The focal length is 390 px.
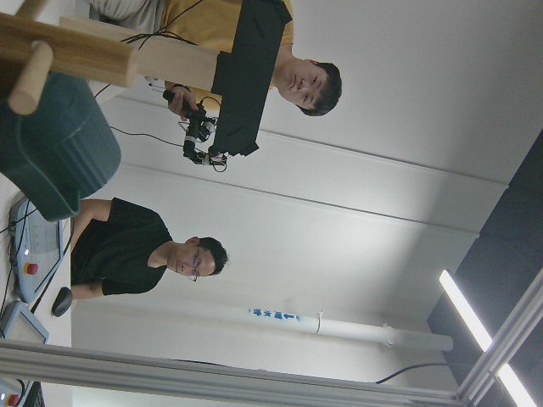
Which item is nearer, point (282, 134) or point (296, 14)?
point (296, 14)

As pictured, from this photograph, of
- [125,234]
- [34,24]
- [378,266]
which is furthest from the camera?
[378,266]

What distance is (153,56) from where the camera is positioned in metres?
1.020

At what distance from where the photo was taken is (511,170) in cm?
278.0

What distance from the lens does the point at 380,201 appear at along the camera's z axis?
2.819 meters

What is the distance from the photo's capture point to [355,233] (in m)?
2.923

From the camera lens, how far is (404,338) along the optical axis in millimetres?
2942

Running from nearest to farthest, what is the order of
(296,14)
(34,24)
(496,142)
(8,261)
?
(34,24)
(8,261)
(296,14)
(496,142)

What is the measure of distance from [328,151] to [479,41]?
110.9 centimetres

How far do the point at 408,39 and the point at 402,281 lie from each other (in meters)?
1.799

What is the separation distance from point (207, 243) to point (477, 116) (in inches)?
77.14

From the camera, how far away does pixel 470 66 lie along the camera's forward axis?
96.08 inches

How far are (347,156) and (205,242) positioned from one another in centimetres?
124.8

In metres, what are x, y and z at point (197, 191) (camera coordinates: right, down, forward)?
(-0.508, -0.100, 2.684)

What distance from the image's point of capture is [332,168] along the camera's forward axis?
2.684 meters

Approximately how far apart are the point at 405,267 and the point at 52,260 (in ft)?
8.501

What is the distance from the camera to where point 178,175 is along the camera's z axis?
262.9 cm

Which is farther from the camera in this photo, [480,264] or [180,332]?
[480,264]

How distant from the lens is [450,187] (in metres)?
2.807

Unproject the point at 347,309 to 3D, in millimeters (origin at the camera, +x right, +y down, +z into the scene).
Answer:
(618, 853, 3233)

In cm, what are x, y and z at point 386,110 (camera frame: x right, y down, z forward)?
(73.5, -61.2, 253.4)

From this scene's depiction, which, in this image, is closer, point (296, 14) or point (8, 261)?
point (8, 261)

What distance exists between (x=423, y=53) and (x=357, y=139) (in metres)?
0.638
